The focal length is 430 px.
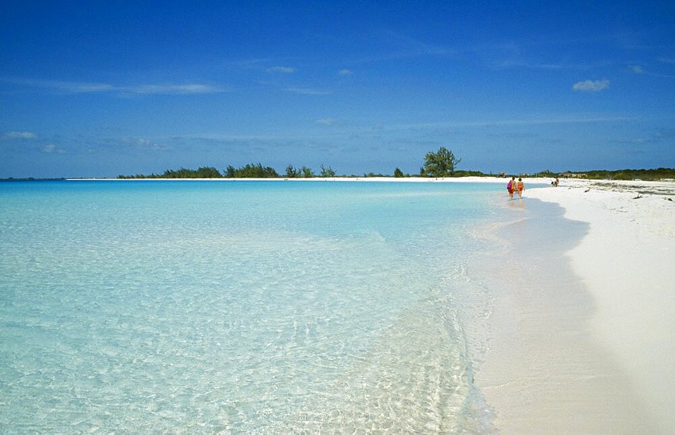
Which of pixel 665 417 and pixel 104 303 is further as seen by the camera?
pixel 104 303

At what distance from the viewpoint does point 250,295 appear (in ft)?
20.4

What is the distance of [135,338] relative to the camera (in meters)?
4.68

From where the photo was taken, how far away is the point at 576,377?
3.49m

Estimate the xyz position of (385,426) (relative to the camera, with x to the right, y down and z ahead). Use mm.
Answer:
(341, 1478, 3018)

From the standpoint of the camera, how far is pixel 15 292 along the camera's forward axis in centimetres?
651

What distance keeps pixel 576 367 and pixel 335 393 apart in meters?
2.09

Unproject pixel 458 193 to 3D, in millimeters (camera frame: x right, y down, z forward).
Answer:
(10463, -2069, 36844)

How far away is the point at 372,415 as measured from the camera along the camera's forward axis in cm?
316

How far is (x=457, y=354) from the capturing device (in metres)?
4.18

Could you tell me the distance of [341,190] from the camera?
49188mm

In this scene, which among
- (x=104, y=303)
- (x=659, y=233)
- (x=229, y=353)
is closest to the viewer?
(x=229, y=353)

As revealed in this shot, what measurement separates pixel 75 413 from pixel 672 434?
409 centimetres

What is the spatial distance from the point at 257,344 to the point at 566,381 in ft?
9.44

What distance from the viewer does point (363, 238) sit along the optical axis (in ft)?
37.4

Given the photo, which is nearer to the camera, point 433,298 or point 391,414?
point 391,414

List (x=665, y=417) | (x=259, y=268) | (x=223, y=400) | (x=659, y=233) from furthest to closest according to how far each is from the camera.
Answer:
(x=659, y=233)
(x=259, y=268)
(x=223, y=400)
(x=665, y=417)

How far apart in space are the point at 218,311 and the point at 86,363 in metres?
1.72

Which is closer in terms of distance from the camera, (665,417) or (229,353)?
(665,417)

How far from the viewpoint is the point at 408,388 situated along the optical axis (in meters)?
3.56

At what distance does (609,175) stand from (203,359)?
73.8 m

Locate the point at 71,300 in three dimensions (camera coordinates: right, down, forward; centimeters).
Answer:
(-381, 118, 610)

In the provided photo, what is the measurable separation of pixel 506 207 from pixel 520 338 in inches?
691
